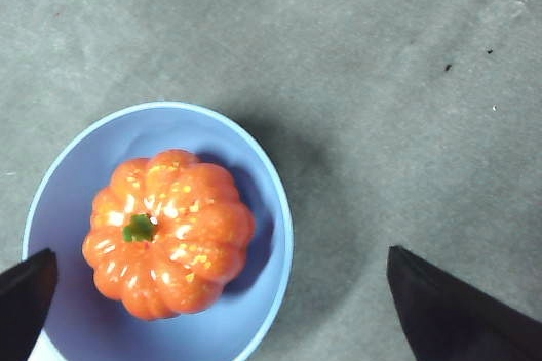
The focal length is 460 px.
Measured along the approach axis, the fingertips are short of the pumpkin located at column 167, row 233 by 3 inches.
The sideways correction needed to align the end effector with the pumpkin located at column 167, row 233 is 1 inch left.
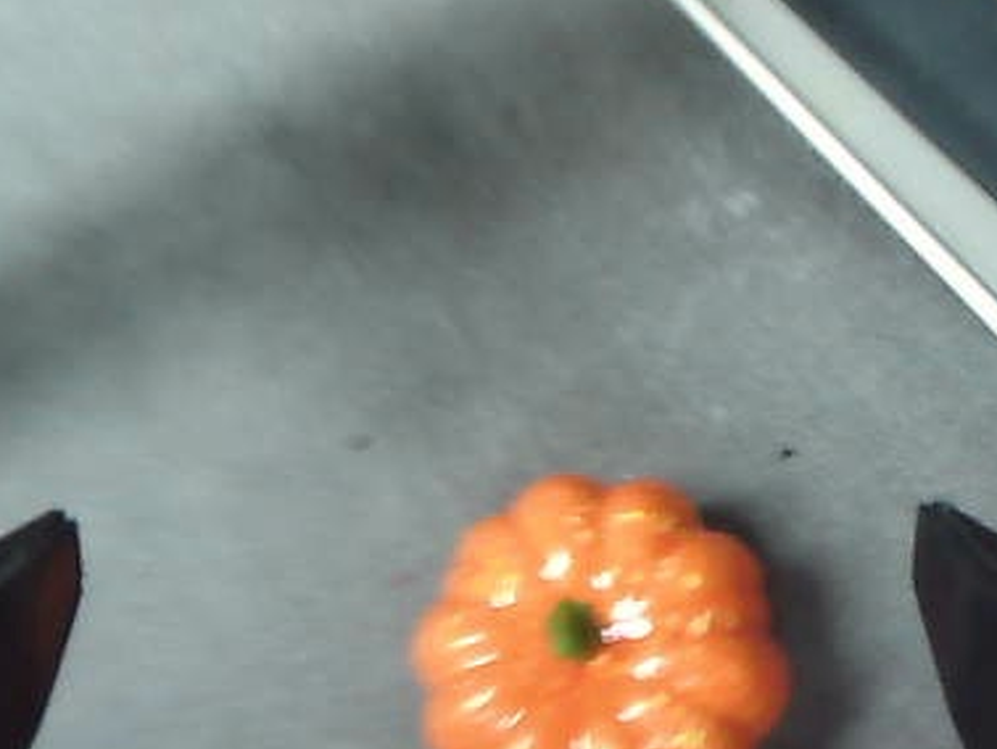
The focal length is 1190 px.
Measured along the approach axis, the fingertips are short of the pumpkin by 4 inches.
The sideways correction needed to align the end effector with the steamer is 4 inches right.
